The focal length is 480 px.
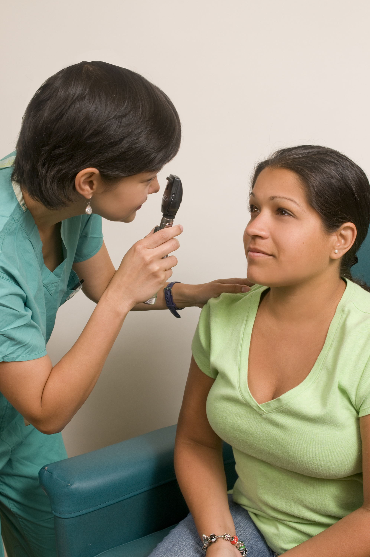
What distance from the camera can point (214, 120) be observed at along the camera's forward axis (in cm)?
164

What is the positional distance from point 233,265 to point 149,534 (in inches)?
35.3

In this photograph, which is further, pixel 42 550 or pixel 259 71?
pixel 259 71

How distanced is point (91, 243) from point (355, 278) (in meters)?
0.70

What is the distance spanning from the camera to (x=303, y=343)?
0.99 meters

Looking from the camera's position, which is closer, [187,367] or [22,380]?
[22,380]

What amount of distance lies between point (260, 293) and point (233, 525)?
19.9 inches

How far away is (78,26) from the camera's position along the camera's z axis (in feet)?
5.45

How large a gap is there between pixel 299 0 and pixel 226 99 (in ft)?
1.22

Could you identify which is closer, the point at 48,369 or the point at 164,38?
the point at 48,369

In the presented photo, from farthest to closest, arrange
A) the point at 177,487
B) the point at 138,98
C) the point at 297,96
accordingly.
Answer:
1. the point at 297,96
2. the point at 177,487
3. the point at 138,98

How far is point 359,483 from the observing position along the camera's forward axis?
0.94 m

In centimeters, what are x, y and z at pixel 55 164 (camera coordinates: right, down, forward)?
(-26, -23, 95)

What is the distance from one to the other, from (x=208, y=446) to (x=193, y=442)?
1.5 inches

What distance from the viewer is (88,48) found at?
5.47 feet

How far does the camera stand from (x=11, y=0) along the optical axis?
1686 millimetres

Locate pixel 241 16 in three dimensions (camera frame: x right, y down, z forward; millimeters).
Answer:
(186, -856, 1565)

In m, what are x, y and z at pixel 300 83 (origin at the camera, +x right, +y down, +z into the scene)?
(0.38, -0.63, 1.56)

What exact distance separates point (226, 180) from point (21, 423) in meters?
1.01

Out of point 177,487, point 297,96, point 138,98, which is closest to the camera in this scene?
point 138,98

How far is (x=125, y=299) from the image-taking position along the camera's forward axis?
39.5 inches

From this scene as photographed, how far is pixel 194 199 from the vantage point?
5.52 feet

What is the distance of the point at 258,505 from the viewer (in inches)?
40.6
